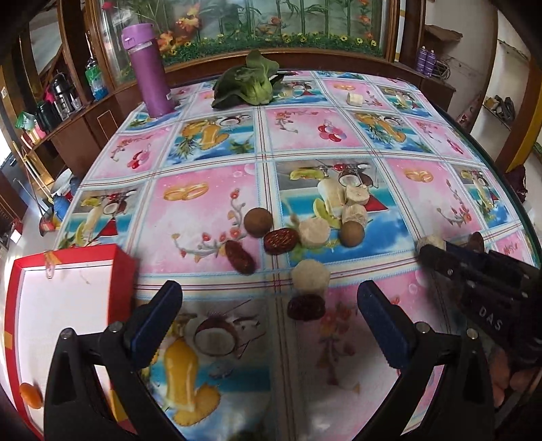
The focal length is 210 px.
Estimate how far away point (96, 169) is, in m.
0.248
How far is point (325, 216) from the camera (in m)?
0.187
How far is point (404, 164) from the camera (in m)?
0.227
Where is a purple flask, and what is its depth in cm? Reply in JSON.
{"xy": [157, 92], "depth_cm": 31.2}
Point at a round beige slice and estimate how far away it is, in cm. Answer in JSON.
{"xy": [315, 230], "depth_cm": 16.3}
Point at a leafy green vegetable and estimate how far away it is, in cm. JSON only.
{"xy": [247, 83], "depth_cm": 28.8}
